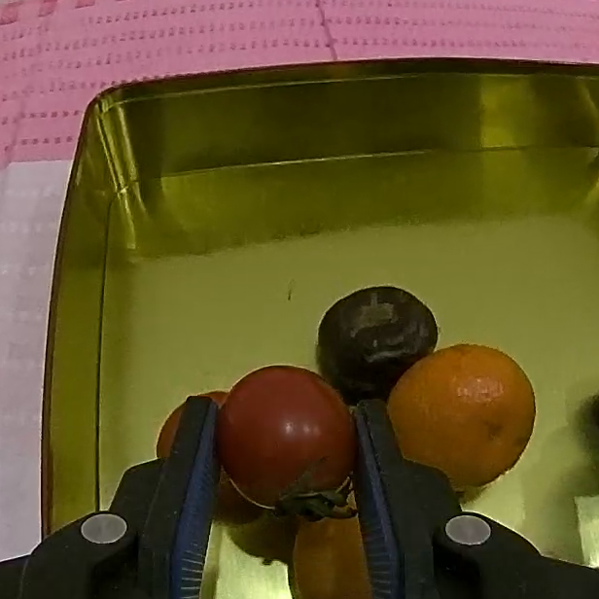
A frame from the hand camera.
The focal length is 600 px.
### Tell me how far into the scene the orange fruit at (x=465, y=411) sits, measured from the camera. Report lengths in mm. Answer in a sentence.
The orange fruit at (x=465, y=411) sits about 140 mm away.

